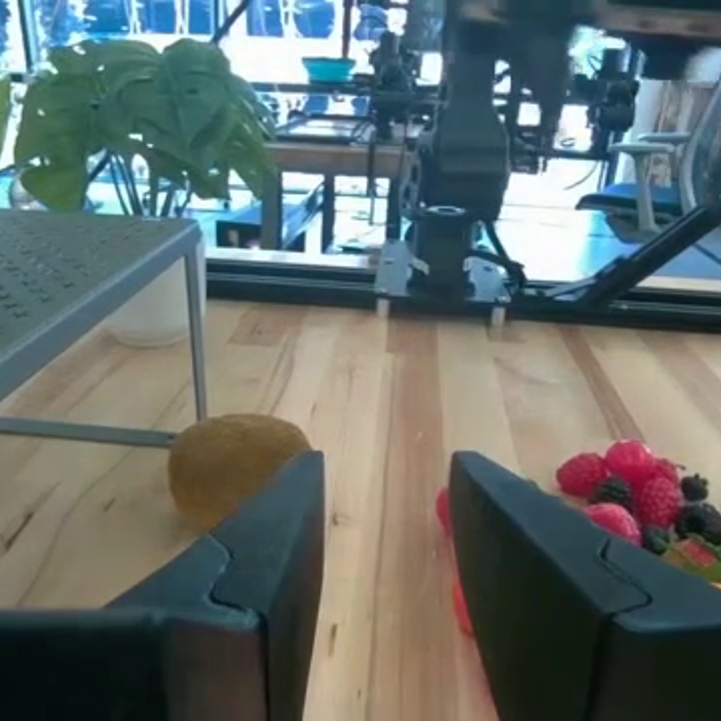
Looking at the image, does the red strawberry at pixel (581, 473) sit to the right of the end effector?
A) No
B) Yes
B
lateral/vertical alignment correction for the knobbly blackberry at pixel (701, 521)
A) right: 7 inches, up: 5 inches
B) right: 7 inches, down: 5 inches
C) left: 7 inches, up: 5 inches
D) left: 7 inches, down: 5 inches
B
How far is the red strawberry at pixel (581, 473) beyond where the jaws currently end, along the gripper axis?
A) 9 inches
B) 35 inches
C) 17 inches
A
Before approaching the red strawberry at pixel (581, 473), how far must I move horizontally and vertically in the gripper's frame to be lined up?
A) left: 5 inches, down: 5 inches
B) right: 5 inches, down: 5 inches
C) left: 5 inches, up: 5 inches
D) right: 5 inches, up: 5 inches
B
